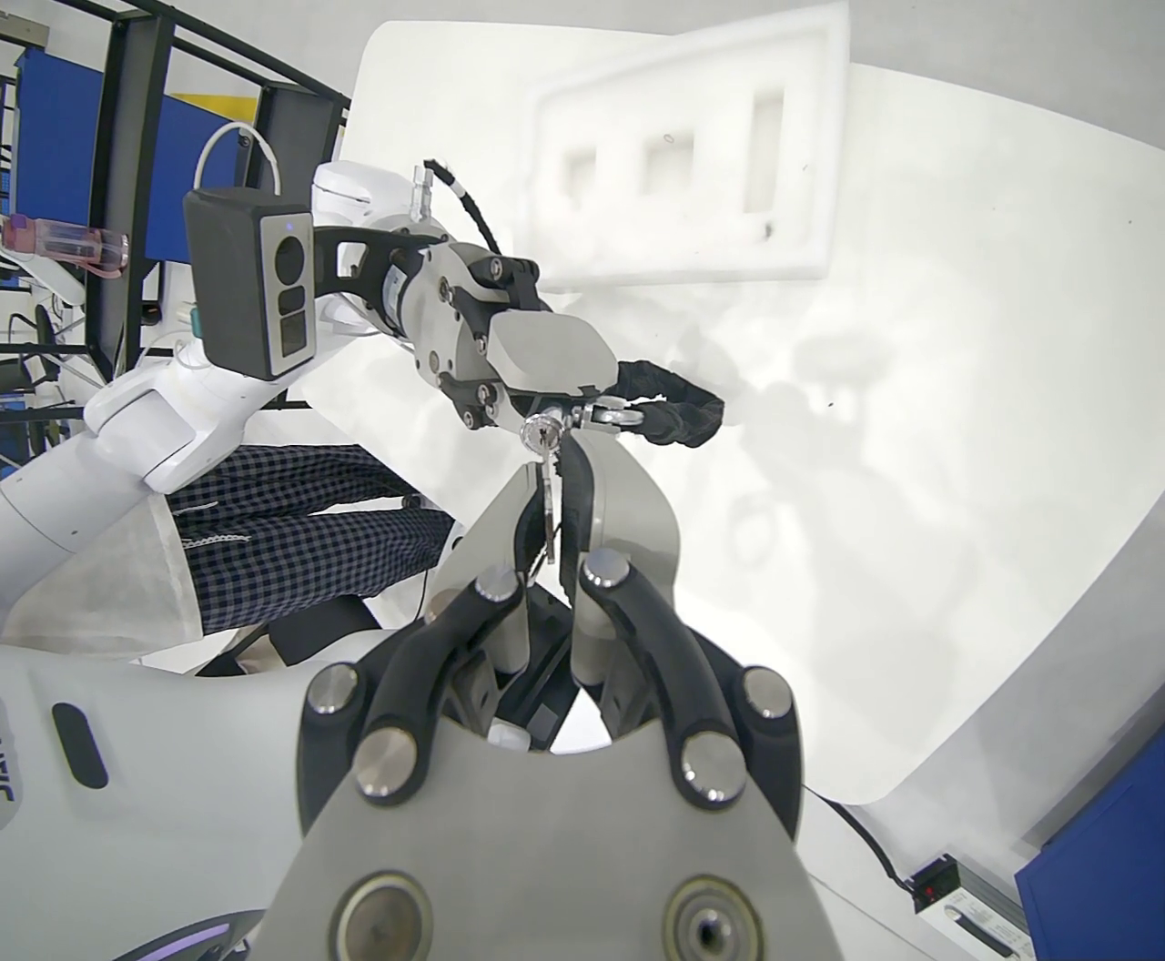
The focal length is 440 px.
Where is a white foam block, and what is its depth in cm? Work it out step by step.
Position in the image: (689, 158)
Endpoints: (679, 35), (689, 281)
Size in pixels = sqrt((689 - 679)**2 + (281 - 35)**2) = 246 px
Actual size ~ 22.3 cm
Distance from the camera = focal length * actual size / size in pixels = 440 * 22.3 / 246 = 39.9 cm
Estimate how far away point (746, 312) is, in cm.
40.4
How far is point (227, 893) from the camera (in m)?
0.248
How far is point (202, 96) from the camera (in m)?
1.649
